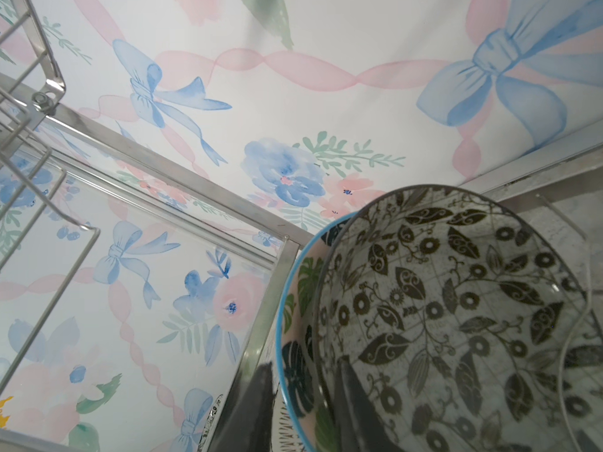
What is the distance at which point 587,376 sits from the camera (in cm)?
12.0

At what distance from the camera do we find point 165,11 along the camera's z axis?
0.928 ft

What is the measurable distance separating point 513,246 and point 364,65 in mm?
190

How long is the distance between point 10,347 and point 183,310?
1.047 feet

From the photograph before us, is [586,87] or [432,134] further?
[432,134]

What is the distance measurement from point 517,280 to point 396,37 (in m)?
0.185

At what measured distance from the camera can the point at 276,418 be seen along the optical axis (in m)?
0.332

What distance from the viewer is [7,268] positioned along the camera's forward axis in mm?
629

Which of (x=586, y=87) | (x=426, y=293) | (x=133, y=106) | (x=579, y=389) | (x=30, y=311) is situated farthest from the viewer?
(x=30, y=311)

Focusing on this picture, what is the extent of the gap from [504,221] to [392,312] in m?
0.067

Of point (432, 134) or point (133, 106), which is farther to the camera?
point (133, 106)

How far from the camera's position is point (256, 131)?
0.390 metres

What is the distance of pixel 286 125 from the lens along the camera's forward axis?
360 mm

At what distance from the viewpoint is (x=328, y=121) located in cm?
32.8

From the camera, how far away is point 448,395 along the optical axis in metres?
0.146

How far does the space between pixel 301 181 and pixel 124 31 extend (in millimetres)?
272

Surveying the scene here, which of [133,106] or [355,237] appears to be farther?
[133,106]

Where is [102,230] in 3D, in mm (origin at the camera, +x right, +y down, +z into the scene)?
(-471, 9, 715)

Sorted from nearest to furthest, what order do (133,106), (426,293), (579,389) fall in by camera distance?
(579,389), (426,293), (133,106)

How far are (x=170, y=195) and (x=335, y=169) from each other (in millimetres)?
465

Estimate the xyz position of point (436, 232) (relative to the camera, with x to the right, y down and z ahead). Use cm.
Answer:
(6.8, 0.3, 15.0)

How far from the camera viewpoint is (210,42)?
0.296 metres

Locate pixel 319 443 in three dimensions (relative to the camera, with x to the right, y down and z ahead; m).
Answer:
(0.007, 0.080, 0.121)
